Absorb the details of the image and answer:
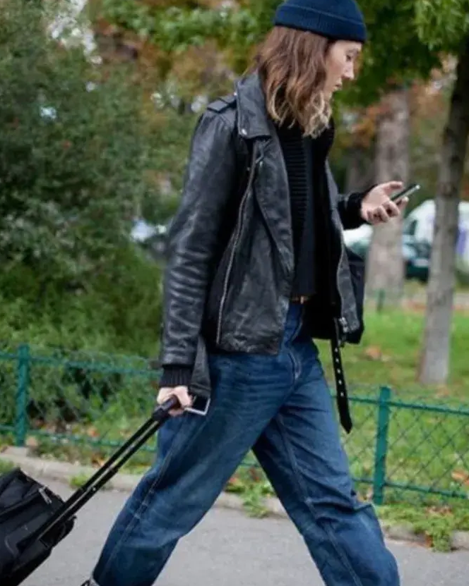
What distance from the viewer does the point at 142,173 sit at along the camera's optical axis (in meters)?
9.60

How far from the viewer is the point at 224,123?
378 cm

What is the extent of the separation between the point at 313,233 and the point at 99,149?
17.8 feet

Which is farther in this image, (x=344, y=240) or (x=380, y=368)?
(x=380, y=368)

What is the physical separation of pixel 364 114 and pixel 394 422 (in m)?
20.4

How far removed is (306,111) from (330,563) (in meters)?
1.40

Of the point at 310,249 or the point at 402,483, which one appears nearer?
the point at 310,249

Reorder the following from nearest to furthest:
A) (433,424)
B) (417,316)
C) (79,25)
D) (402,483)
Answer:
(402,483), (433,424), (79,25), (417,316)

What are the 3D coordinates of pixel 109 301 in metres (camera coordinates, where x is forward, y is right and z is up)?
(9.78, -0.96, -0.07)

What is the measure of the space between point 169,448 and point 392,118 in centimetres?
1856

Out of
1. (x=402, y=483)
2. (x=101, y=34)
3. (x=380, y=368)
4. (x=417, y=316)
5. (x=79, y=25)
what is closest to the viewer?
(x=402, y=483)

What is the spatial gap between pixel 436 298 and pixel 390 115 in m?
11.4

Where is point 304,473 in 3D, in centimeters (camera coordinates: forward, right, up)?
(398, 22, -57)

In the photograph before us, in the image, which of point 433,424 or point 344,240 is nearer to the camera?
point 344,240

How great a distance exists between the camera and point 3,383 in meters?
7.54

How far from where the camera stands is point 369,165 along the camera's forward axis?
4925cm

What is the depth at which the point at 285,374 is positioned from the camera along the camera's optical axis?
391cm

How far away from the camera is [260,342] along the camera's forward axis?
381 centimetres

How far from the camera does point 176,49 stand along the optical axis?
10855 mm

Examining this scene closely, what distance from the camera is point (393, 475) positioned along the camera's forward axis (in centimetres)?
671

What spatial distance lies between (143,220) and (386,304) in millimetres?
9595

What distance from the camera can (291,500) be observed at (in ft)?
13.2

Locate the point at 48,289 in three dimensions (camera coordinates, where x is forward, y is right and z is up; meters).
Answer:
(9.17, -1.34, 0.03)
